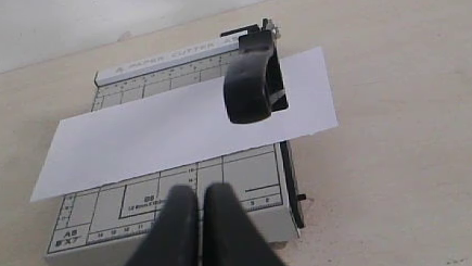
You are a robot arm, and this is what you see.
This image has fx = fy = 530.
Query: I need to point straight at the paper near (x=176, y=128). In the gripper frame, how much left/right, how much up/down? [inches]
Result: left: 0.7 in, then down: 4.8 in
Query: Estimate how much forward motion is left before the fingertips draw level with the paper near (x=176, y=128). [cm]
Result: 30.2 cm
